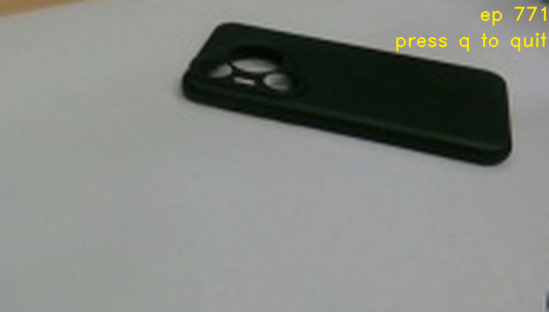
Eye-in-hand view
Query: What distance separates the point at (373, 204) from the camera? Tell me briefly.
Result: Around 27.8 centimetres.
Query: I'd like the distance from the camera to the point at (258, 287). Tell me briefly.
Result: I'd estimate 23.4 centimetres.
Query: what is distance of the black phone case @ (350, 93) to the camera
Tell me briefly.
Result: Roughly 32.6 centimetres from the viewpoint.
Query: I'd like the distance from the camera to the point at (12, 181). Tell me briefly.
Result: Around 26.0 centimetres.
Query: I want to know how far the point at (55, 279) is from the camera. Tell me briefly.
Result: The point at (55, 279) sits about 22.3 centimetres away.
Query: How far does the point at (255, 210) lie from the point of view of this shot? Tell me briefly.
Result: About 26.5 centimetres.
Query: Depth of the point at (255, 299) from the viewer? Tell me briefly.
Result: 22.9 centimetres, roughly.
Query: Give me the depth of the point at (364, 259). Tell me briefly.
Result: The depth is 25.2 centimetres.
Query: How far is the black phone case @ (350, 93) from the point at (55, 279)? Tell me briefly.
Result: 17.6 centimetres
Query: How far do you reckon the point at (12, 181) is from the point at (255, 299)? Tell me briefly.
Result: Around 11.9 centimetres, point to point.
